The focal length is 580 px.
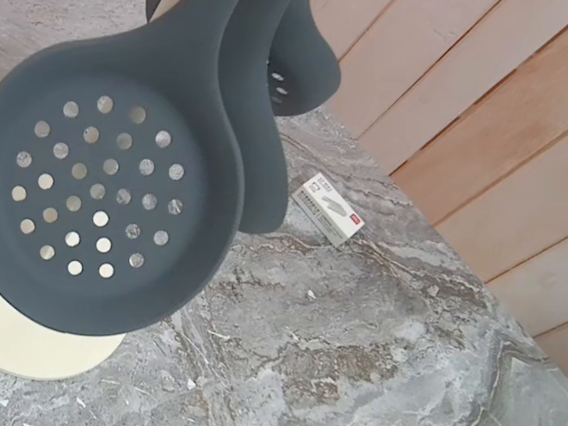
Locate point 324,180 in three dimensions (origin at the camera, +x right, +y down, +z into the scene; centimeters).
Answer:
(2.7, -2.4, 53.4)

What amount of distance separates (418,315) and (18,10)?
1.306ft

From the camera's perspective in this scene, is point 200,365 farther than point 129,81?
Yes

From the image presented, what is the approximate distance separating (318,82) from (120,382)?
7.19 inches

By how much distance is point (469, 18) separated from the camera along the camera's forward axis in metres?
0.63

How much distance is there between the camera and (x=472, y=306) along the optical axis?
590 mm

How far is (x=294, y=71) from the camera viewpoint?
28.0 centimetres

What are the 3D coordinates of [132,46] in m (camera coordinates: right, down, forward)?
(-0.051, -0.054, 0.199)

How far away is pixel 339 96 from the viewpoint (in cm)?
69.9

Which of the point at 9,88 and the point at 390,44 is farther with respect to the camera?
the point at 390,44

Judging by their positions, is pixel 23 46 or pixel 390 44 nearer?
pixel 23 46

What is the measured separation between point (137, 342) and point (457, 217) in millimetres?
423

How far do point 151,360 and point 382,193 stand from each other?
323 mm

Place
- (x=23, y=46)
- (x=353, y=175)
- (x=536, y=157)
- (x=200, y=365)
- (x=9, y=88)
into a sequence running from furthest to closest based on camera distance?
(x=536, y=157) → (x=353, y=175) → (x=23, y=46) → (x=200, y=365) → (x=9, y=88)

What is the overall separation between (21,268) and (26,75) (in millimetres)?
68

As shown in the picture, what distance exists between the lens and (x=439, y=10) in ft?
2.09

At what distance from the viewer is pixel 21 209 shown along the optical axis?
207mm

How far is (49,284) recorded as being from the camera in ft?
0.69

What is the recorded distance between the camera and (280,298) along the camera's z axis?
0.45 m

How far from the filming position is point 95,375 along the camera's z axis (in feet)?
1.03

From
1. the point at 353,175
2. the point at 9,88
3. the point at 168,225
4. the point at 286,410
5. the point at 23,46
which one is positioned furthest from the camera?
the point at 353,175

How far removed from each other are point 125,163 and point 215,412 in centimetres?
19.4

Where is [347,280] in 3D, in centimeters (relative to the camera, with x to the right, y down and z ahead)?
(4.4, 5.2, 50.5)
